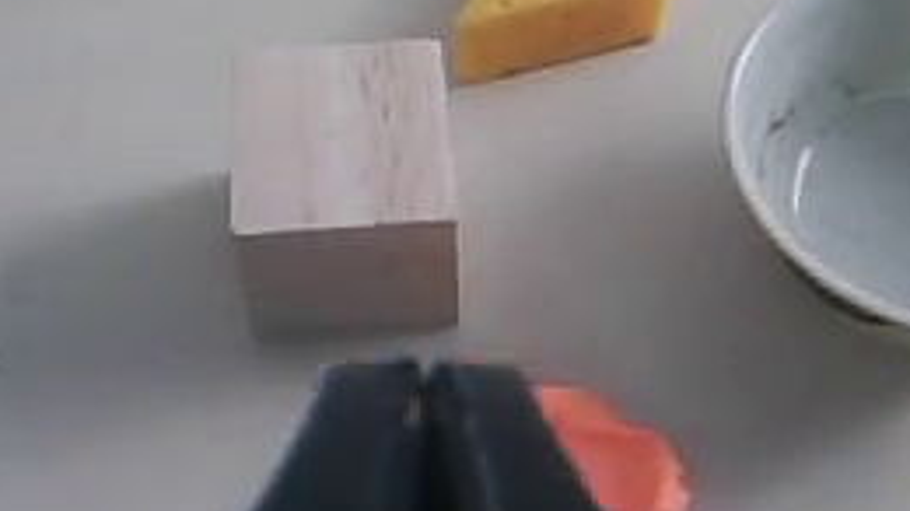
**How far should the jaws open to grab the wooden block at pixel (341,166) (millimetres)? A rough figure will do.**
The estimated width of the wooden block at pixel (341,166) is 60 mm.

